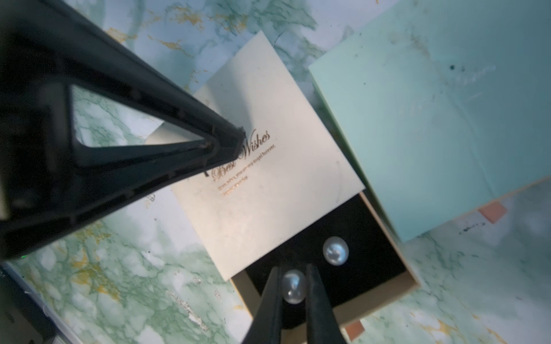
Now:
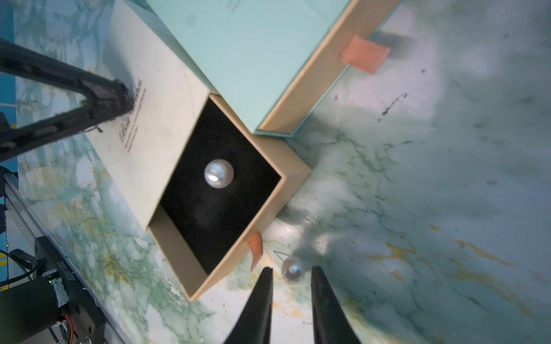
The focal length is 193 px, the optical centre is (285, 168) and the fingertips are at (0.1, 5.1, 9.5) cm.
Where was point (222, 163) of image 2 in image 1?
[343, 245]
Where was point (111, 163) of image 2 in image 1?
[188, 196]
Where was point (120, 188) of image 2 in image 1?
[195, 225]
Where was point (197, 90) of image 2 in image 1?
[350, 183]
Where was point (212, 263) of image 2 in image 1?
[292, 318]
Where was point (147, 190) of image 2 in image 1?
[245, 244]
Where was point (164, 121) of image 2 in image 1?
[294, 190]
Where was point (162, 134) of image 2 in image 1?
[287, 201]
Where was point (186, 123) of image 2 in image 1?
[324, 204]
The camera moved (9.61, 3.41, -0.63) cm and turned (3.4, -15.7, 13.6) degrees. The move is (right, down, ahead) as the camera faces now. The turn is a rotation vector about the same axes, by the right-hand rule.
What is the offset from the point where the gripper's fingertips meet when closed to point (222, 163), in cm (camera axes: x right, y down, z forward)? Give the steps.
Match in image 1: (343, 245)
Lens distortion: small
Corrected for the turn = (343, 245) rotated by (-3.4, 15.7, -13.6) degrees = (432, 246)
Shift in x = 432 - 222 = 210 px
Pixels from centre = 432 - 285 = 147 px
Depth = (focal length · move right - pixels from centre · move ahead) / shift = (193 · 9.61 - 147 · (-0.63)) / 210 = (1854.73 - (-92.61)) / 210 = 1947.34 / 210 = 9.3 cm
Right of the camera = (x - centre x) · depth / focal length = (222 - 285) · 9.3 / 193 = -3.0 cm
Down from the camera = (y - centre y) · depth / focal length = (163 - 168) · 9.3 / 193 = -0.2 cm
From the fingertips = (right, down, depth) - fingertips = (-3.0, -0.2, 9.3) - (0.1, 5.1, 9.5) = (-3.1, -5.3, -0.2) cm
Between the fingers? no
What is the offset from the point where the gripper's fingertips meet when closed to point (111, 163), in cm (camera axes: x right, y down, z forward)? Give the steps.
Match in image 1: (188, 196)
Lens distortion: small
Corrected for the turn = (188, 196) rotated by (-3.4, 15.7, -13.6) degrees = (256, 219)
Shift in x = 256 - 111 = 145 px
Pixels from centre = 256 - 285 = -29 px
Depth = (focal length · move right - pixels from centre · move ahead) / shift = (193 · 9.61 - (-29) · (-0.63)) / 145 = (1854.73 - 18.27) / 145 = 1836.46 / 145 = 12.7 cm
Right of the camera = (x - centre x) · depth / focal length = (111 - 285) · 12.7 / 193 = -11.4 cm
Down from the camera = (y - centre y) · depth / focal length = (163 - 168) · 12.7 / 193 = -0.3 cm
From the fingertips = (right, down, depth) - fingertips = (-11.4, -0.3, 12.7) - (0.1, 5.1, 9.5) = (-11.5, -5.4, 3.2) cm
Between the fingers? no
